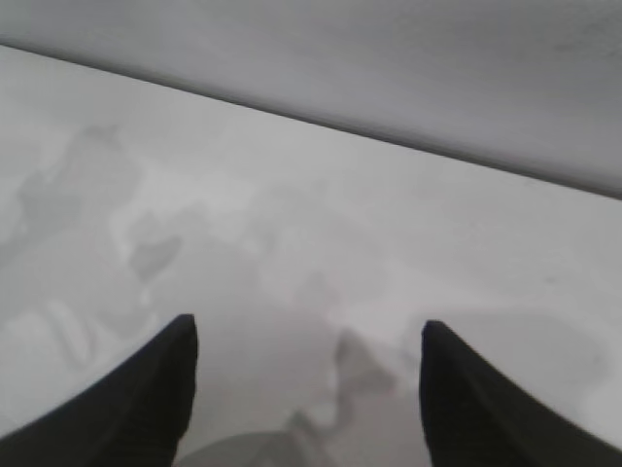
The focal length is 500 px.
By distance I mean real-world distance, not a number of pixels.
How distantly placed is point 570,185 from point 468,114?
0.240 feet

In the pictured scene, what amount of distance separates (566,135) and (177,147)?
0.903 feet

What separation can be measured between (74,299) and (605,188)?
36.0 centimetres

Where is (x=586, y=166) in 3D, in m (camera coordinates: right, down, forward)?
(0.155, -0.032, 0.287)

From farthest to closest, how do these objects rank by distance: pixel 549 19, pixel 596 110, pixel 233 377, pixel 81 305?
pixel 81 305 → pixel 233 377 → pixel 596 110 → pixel 549 19

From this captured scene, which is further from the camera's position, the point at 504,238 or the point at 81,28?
the point at 81,28

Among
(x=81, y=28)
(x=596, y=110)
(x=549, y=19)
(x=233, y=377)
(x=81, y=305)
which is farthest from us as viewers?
(x=81, y=28)

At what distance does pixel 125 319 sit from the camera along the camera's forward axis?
13.65 inches

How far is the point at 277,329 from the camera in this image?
305 millimetres

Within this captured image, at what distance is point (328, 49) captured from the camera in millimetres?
314

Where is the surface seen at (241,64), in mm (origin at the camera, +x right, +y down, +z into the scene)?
(-55, -119, 376)

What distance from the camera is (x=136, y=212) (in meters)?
0.383

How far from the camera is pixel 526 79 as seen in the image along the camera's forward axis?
10.27 inches

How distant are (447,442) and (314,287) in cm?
20.7

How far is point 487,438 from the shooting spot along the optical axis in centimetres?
8.3

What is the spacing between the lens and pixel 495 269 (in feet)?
0.905

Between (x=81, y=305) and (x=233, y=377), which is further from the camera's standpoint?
(x=81, y=305)

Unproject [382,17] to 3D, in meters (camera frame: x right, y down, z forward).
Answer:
(0.037, -0.110, 0.269)

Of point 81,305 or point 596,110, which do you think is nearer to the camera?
point 596,110

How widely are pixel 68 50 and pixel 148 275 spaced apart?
0.275 m

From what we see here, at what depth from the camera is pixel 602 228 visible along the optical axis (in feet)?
0.882

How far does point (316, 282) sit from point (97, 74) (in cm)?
31.5

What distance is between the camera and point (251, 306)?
31.7 centimetres
